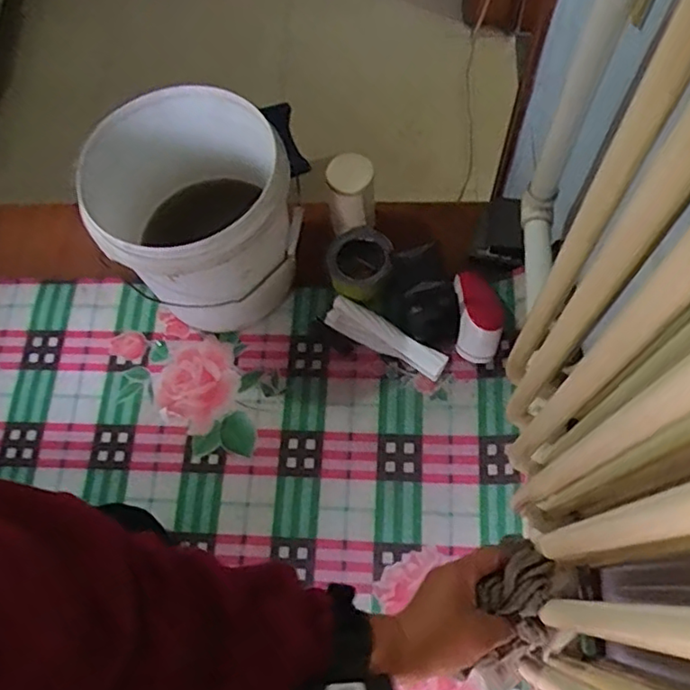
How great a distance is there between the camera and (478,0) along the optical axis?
6.277 feet

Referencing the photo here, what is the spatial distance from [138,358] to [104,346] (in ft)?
0.177

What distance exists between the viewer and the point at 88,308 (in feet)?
3.133

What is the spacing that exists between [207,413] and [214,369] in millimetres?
68

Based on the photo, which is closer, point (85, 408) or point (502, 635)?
point (502, 635)

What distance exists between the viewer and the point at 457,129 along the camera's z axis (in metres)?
1.757

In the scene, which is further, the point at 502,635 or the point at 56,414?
the point at 56,414

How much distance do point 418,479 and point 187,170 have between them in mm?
551

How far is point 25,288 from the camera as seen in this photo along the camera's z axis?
94.8cm

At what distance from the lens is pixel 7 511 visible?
312mm

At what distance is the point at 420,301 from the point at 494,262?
0.457 ft

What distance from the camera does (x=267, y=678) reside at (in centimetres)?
40.1

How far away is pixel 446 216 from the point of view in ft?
3.301

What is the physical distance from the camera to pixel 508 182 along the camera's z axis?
1250 mm

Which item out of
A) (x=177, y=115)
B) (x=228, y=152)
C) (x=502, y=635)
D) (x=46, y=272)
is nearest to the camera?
(x=502, y=635)

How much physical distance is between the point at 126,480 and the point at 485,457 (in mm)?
495

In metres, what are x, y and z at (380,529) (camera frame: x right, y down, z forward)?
(0.048, 0.247, 0.844)

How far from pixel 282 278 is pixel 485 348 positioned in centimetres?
30.1

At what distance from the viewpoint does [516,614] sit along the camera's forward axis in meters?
0.486

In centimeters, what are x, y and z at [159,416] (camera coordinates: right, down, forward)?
(-26.7, 10.3, 90.7)

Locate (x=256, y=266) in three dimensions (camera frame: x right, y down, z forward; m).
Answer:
(-0.114, -0.102, 0.812)

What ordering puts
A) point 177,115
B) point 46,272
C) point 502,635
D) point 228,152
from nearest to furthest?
point 502,635 < point 177,115 < point 228,152 < point 46,272

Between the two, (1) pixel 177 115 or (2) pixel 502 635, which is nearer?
(2) pixel 502 635
